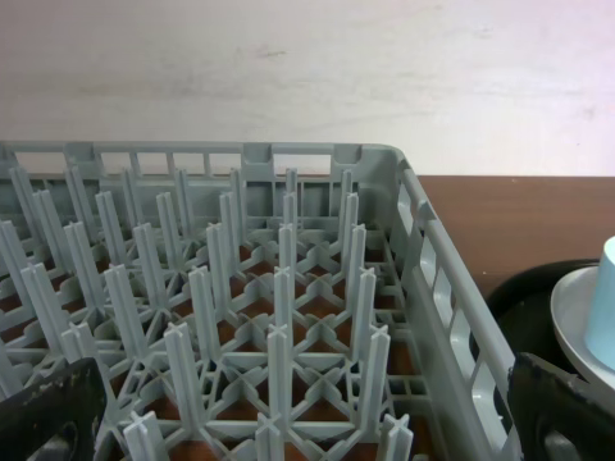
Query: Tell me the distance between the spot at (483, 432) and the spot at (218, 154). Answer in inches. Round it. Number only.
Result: 15
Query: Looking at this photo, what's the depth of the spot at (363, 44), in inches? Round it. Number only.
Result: 22
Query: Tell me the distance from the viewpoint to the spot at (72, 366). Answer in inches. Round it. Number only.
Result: 3
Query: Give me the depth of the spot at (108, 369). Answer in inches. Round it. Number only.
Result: 11
